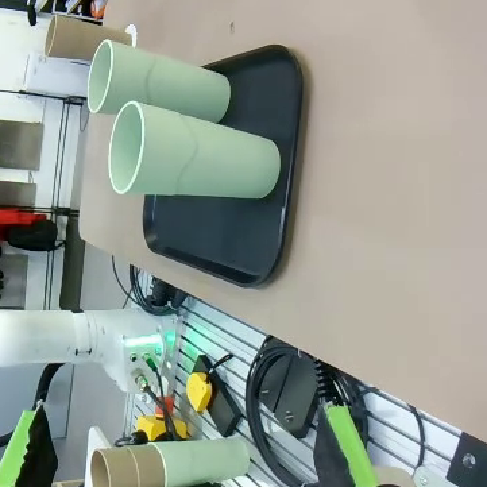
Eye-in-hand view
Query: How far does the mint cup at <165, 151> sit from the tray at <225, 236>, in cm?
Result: 18.7cm
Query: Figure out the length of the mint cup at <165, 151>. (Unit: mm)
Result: 173mm
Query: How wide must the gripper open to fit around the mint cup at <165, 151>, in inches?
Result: 2.8in
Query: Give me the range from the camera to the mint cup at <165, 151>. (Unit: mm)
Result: 416mm
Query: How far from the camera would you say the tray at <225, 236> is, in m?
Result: 0.578m
